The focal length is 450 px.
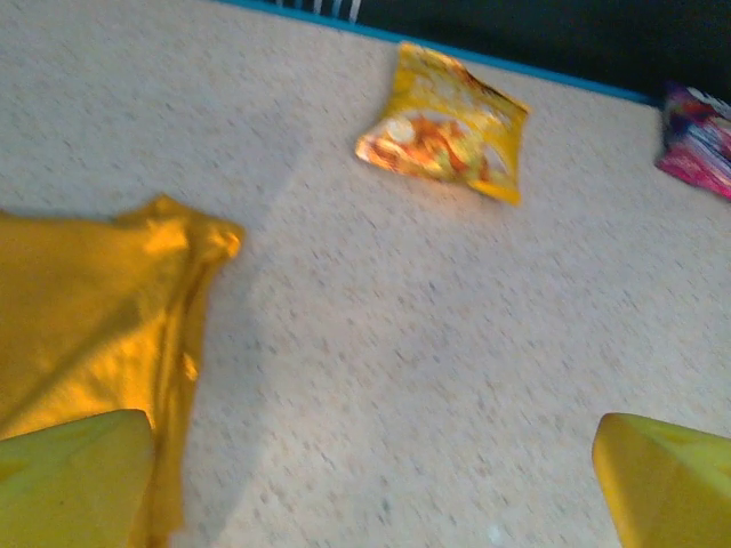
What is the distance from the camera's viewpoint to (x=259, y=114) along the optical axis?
0.346m

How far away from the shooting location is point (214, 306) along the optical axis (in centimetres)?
26.3

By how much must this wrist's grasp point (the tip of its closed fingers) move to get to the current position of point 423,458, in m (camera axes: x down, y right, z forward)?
(0.071, 0.032, 0.159)

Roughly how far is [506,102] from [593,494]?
0.316m

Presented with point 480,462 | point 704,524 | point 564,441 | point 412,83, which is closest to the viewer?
point 704,524

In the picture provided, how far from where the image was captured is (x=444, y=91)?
36.7cm

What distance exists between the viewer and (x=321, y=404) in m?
0.252

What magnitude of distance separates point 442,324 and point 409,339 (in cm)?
2.7

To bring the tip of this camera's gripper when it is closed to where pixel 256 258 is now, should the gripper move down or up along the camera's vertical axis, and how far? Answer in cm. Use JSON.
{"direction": "up", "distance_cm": 4.4}

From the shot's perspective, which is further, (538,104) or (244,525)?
(538,104)

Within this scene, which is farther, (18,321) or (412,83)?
(412,83)

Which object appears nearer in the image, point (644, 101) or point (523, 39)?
point (523, 39)

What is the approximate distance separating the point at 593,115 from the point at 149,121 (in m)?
0.426

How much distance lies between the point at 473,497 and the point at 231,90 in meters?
0.334

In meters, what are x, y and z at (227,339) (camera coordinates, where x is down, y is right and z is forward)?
(0.038, -0.079, 0.256)

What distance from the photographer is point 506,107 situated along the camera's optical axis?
0.388m

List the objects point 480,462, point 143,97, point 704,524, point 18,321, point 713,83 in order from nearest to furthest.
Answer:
point 704,524
point 18,321
point 480,462
point 143,97
point 713,83

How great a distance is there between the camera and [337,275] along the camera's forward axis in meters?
0.295

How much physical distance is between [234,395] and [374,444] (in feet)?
0.269

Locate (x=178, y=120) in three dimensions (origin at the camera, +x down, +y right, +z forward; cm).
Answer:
(-11.2, -13.7, 32.3)

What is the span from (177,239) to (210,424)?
102 millimetres

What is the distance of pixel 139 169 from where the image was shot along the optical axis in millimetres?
295

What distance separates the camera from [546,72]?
49.4 centimetres

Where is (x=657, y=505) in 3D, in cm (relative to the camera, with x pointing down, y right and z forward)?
(3.9, 4.9, 7.4)

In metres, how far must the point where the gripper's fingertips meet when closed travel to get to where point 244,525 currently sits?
0.162

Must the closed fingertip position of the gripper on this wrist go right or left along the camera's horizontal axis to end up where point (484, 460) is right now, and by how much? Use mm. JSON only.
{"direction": "right", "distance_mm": 69}

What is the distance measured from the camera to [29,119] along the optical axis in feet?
0.960
